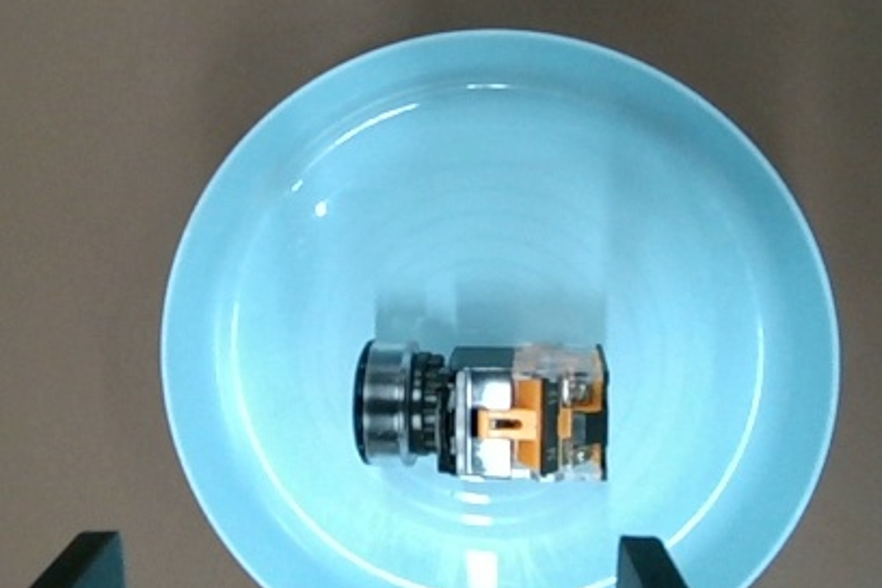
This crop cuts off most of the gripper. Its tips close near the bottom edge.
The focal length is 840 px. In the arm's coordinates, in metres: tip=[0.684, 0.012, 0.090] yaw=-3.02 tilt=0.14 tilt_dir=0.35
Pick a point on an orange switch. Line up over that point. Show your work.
Orange switch: pixel (480, 413)
Spot straight below the gripper: (414, 472)
Error right in the picture ≈ 0.018 m
Error up in the picture ≈ 0.018 m
Picture right, in the arm's axes = (cos(yaw), sin(yaw)) = (cos(-3.02), sin(-3.02)) = (-0.993, -0.121)
Picture up, in the arm's axes = (-sin(yaw), cos(yaw)) = (0.121, -0.993)
Move = error right × picture right + error up × picture up = 0.018 × (-0.993, -0.121) + 0.018 × (0.121, -0.993) = (-0.016, -0.020) m
Target = tip + move = (0.684, 0.012) + (-0.016, -0.020) = (0.668, -0.008) m
Length of the move = √((-0.016)² + (-0.020)²) = 0.026 m
Already lined up (within 0.02 m)? 0.026 ≥ 0.02, so no
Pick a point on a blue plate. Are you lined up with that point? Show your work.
Blue plate: pixel (264, 215)
Spot straight below the gripper: (414, 472)
Error right in the picture ≈ -0.045 m
Error up in the picture ≈ 0.068 m
Picture right, in the arm's axes = (cos(yaw), sin(yaw)) = (cos(-3.02), sin(-3.02)) = (-0.993, -0.121)
Picture up, in the arm's axes = (-sin(yaw), cos(yaw)) = (0.121, -0.993)
Move = error right × picture right + error up × picture up = -0.045 × (-0.993, -0.121) + 0.068 × (0.121, -0.993) = (0.053, -0.062) m
Target = tip + move = (0.684, 0.012) + (0.053, -0.062) = (0.737, -0.050) m
Length of the move = √(0.053² + (-0.062)²) = 0.082 m
Lined up (within 0.02 m)? 0.082 ≥ 0.02, so no
